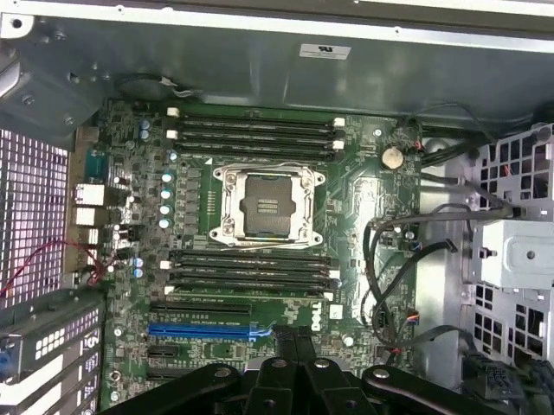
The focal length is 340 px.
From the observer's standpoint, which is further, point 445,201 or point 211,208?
point 445,201

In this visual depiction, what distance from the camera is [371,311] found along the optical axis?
0.315 m

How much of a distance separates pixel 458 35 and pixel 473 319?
0.269 metres

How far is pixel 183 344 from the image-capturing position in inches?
12.23

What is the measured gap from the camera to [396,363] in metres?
0.315

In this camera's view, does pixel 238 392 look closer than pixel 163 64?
Yes

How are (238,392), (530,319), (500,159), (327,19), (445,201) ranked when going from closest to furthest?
(238,392)
(327,19)
(530,319)
(500,159)
(445,201)

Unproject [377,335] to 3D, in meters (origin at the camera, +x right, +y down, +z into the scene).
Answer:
(0.093, 0.113, 0.310)

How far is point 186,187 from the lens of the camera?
1.025ft

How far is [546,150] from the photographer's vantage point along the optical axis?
26.0cm

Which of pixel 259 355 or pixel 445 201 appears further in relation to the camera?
pixel 445 201

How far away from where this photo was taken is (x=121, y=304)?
12.18 inches

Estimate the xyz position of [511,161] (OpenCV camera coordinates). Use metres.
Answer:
(0.206, -0.044, 0.296)

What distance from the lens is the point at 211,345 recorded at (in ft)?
1.022

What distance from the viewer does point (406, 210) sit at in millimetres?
322

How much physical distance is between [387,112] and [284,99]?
0.099m

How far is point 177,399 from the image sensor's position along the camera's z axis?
3.36 inches

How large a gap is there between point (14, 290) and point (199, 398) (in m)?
0.199

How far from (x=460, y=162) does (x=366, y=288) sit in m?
0.162

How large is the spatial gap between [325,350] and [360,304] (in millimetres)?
54

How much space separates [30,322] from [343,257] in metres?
0.246

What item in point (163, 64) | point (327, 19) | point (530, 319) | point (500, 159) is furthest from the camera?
point (500, 159)

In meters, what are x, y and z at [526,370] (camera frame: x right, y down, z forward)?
(0.191, 0.122, 0.257)
